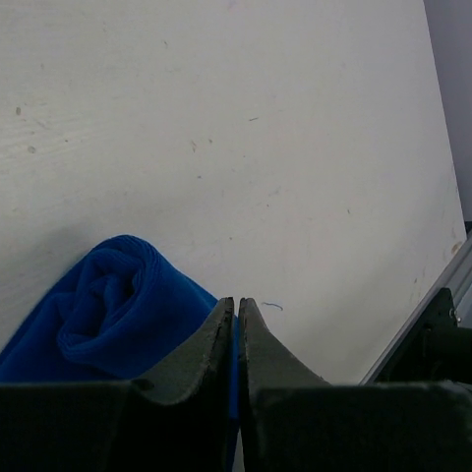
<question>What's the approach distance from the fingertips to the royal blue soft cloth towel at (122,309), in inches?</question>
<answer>0.3 in</answer>
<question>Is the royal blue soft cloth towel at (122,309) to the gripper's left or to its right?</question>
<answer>left</answer>
